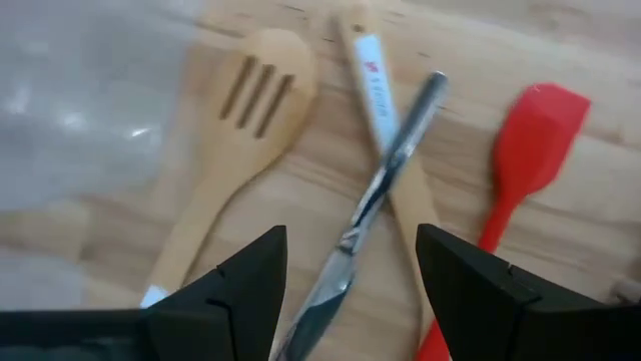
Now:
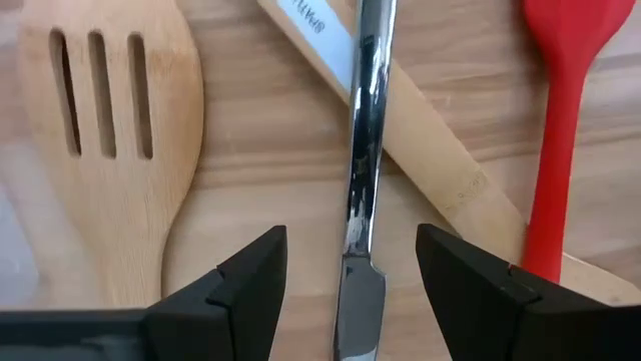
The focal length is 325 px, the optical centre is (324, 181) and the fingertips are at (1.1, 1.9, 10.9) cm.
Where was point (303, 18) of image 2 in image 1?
[376, 105]
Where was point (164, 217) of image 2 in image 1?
[248, 174]
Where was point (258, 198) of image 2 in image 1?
[303, 189]
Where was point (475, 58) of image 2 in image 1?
[462, 168]
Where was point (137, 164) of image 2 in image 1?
[249, 139]
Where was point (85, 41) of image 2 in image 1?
[260, 68]
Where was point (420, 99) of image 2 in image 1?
[421, 175]
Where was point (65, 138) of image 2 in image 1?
[220, 109]
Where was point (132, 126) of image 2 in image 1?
[260, 118]
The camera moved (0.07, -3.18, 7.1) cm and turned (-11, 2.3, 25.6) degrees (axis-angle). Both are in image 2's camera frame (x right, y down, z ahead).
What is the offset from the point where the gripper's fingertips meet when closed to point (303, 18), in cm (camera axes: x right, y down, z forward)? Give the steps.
Same point in image 1: (376, 105)
Lens distortion: small
Without the rotation = (376, 105) rotated by (11, -2.3, -25.6) degrees = (312, 24)
Parallax in x = 312 - 303 = 9 px, too small to triangulate
Estimated depth ≈ 10.3 cm
Right of the camera = (x - centre x) * depth / focal length = (303 - 324) * 10.3 / 325 = -0.7 cm
Down from the camera = (y - centre y) * depth / focal length = (18 - 181) * 10.3 / 325 = -5.2 cm
Offset = (right, down, depth) - fingertips = (-0.7, -5.2, 10.3) - (1.1, 1.9, 10.9) = (-1.8, -7.1, -0.6) cm
Between the fingers? no
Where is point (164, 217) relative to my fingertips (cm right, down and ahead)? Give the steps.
Same point in image 1: (248, 174)
Lens distortion: small
Without the rotation = (248, 174) rotated by (11, -2.3, -25.6) degrees = (224, 150)
Parallax in y = 150 - 217 = -67 px
Pixels from centre = 150 - 181 = -31 px
Depth = (focal length * move down - pixels from centre * move ahead) / parallax = (325 * (-3.18) - (-31) * 7.1) / (-67) = (-1033.5 - (-220.1)) / (-67) = -813.4 / (-67) = 12.1 cm
Right of the camera = (x - centre x) * depth / focal length = (164 - 324) * 12.1 / 325 = -6.0 cm
Down from the camera = (y - centre y) * depth / focal length = (217 - 181) * 12.1 / 325 = 1.3 cm
Offset = (right, down, depth) - fingertips = (-6.0, 1.3, 12.1) - (1.1, 1.9, 10.9) = (-7.1, -0.6, 1.2) cm
Between the fingers? no
